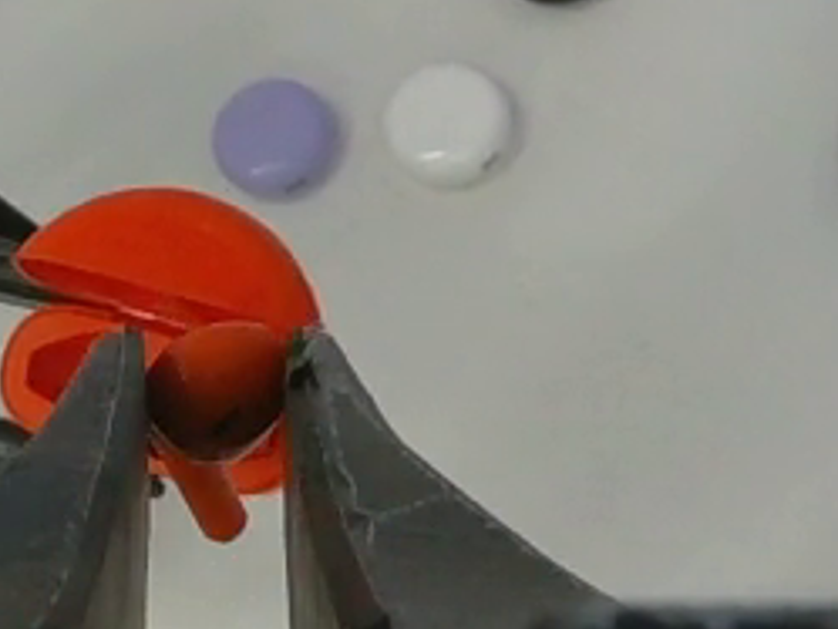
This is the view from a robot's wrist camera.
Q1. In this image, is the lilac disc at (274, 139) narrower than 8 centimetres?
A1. Yes

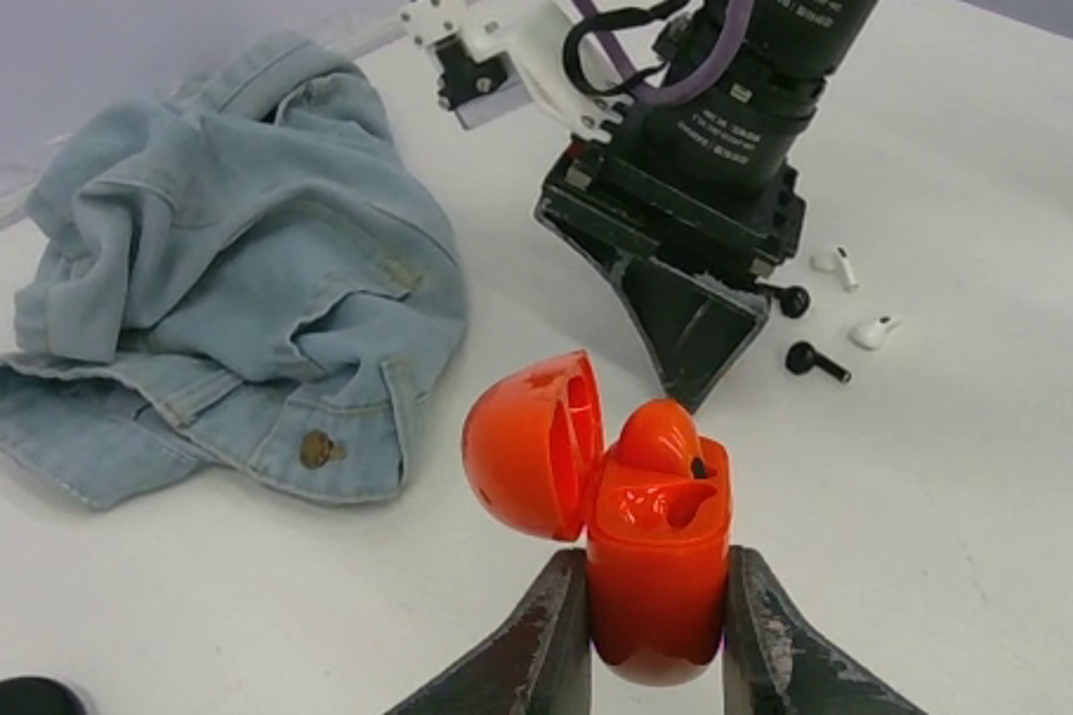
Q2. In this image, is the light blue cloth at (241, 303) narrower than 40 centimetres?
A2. Yes

